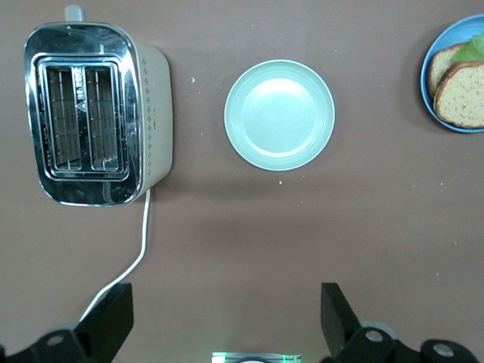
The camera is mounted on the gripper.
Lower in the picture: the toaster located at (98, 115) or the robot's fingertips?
the robot's fingertips
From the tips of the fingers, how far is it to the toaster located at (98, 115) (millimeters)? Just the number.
372
